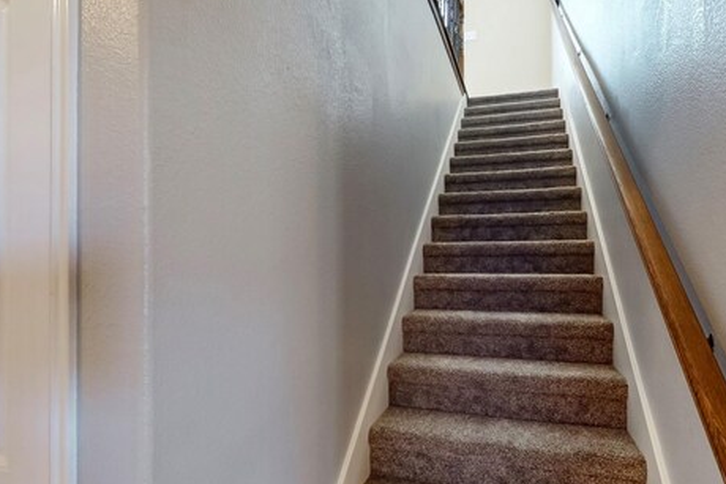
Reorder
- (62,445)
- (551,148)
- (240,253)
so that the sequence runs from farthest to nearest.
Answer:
(551,148)
(240,253)
(62,445)

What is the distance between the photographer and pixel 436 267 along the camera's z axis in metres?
2.45

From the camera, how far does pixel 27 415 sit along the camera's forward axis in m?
0.75

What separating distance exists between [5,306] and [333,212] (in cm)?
81

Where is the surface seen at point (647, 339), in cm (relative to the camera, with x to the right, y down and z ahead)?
(88, 30, 133)

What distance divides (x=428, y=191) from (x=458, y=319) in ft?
3.25

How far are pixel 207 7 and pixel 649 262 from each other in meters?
1.12

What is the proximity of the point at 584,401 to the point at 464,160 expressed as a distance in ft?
6.87

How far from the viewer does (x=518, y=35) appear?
226 inches

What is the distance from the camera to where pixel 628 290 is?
1.57 m

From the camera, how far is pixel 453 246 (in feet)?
7.92

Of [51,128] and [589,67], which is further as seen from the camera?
[589,67]

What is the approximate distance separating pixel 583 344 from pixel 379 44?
4.91 feet

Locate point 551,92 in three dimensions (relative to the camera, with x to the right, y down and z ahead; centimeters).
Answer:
(170, -134, 396)

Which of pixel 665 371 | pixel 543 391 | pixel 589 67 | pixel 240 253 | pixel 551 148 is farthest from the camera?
pixel 551 148

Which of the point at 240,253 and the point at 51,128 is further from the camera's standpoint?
the point at 240,253

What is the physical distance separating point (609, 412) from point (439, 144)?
205 centimetres

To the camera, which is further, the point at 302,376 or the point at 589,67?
the point at 589,67

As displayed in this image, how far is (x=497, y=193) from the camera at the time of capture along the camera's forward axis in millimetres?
2736

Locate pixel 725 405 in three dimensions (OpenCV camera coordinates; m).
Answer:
(0.63, 0.29, 0.74)

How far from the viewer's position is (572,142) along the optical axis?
3.01 meters

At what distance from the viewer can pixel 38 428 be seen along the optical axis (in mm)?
743

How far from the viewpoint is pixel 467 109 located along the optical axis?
13.8 feet
